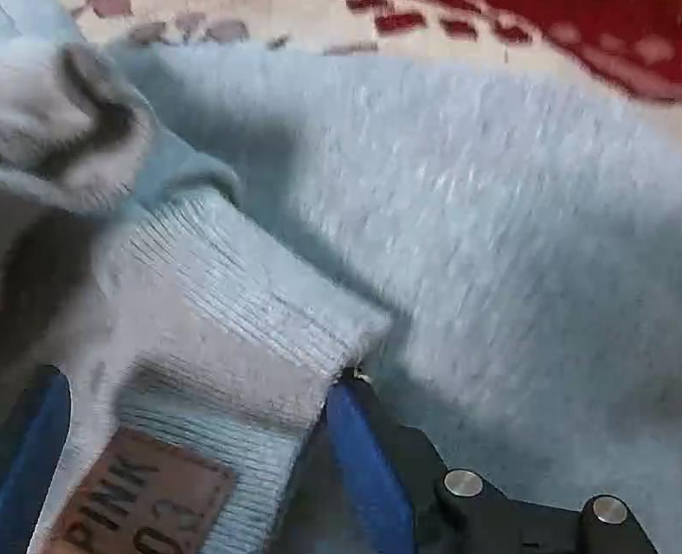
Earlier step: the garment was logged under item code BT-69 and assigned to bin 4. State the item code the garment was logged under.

The garment was logged under item code BT-69.

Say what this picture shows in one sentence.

It shows a blue-fingered gripper at the ribbed edge of a pale piece of clothing lying on a fuzzy surface.

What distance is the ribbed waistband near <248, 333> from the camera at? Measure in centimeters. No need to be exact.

12 centimetres.

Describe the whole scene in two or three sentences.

A pale grey garment with ribbed edging and a brown patch lies on a fuzzy, light blue-grey surface. A gripper with blue fingers and black jointed parts reaches in from the bottom, with one fingertip at the edge of the ribbing. Red and cream patterned material shows along the top.

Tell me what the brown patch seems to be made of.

It looks like leather or imitation leather.

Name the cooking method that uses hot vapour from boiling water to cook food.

Steaming

